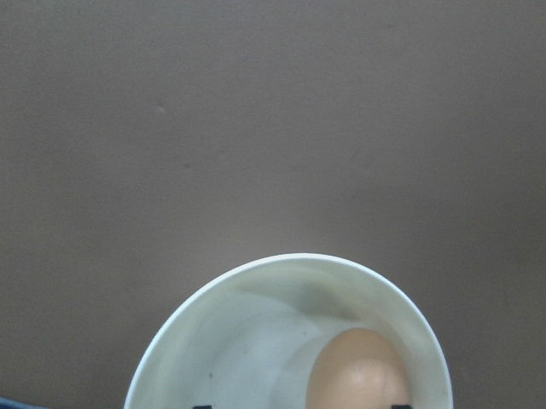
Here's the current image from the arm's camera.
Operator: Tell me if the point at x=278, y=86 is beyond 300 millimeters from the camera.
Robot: No
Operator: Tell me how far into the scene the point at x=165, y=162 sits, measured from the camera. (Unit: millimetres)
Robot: 181 millimeters
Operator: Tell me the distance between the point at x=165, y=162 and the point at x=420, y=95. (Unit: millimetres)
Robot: 132 millimeters
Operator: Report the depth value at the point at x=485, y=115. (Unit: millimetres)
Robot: 212 millimeters
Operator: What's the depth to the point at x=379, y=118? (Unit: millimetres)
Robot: 201 millimeters
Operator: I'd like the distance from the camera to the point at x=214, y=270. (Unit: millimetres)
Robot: 184 millimeters
